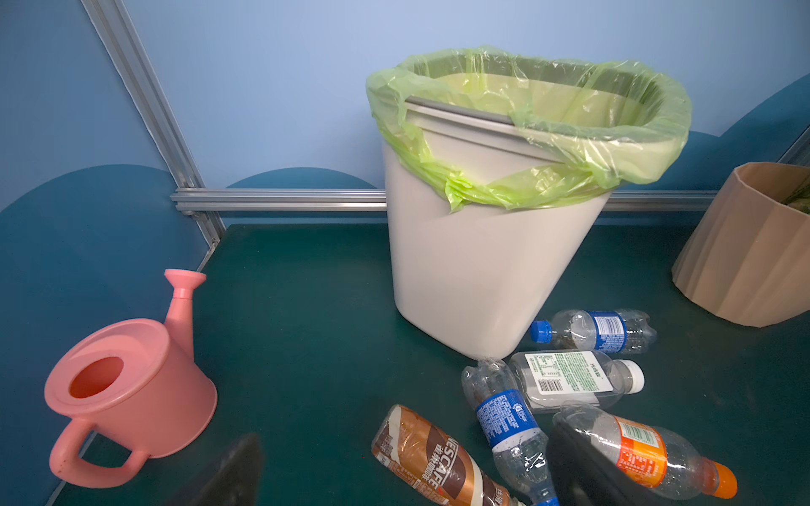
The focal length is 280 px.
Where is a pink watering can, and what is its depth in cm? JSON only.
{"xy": [133, 391], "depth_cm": 24.7}
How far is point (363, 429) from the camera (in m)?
0.34
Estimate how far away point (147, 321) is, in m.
0.29
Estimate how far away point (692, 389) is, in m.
0.39
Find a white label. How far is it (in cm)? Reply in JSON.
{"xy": [566, 373], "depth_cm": 35.7}
